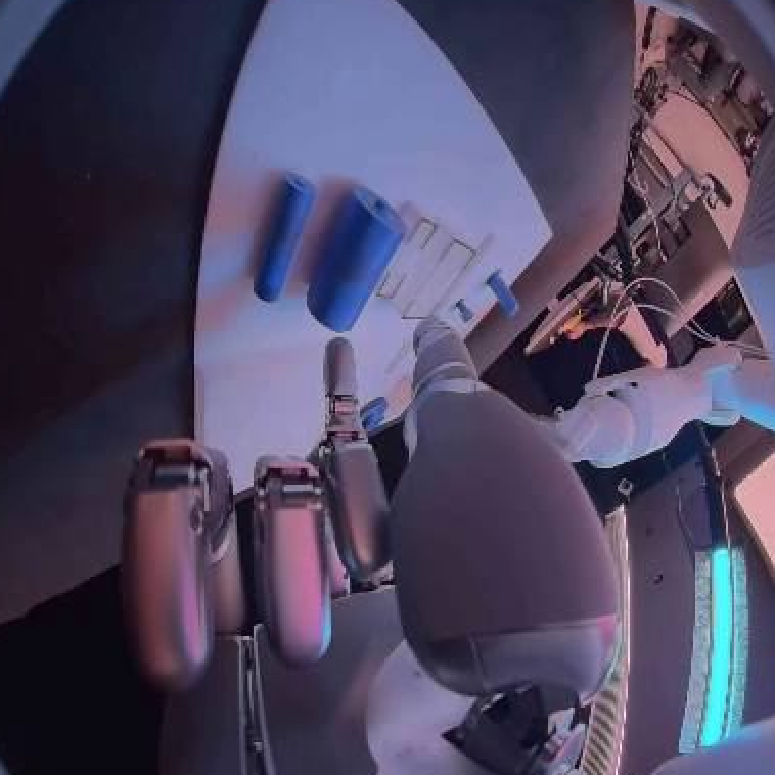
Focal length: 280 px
Question: Tell me the coordinates of the short blue cylinder in the camera's frame of reference, where the axes are x right, y down, z forward, in mm.
Answer: (-11, -71, 111)

